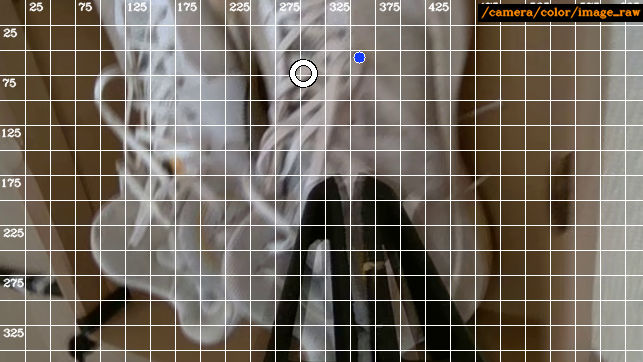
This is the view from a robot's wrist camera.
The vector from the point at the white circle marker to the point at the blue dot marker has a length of 1.2 inches.
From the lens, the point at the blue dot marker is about 9.8 inches away.
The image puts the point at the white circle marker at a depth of 10.4 inches.
